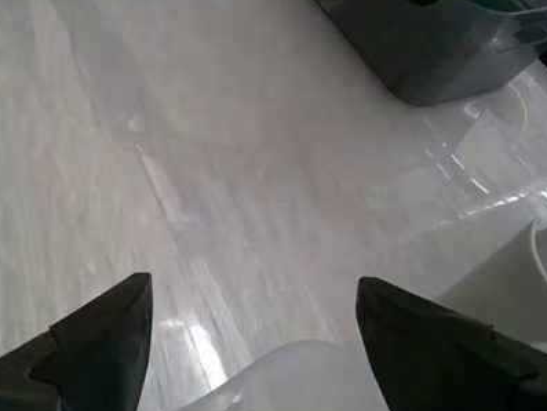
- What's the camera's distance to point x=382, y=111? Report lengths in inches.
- 12.9 in
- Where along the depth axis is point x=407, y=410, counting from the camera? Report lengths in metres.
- 0.089 m
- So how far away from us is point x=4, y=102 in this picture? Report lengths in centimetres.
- 23.9 cm
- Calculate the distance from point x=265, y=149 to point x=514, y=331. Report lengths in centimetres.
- 15.8 cm
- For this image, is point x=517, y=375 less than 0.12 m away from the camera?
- yep
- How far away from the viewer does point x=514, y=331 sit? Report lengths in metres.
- 0.190 m
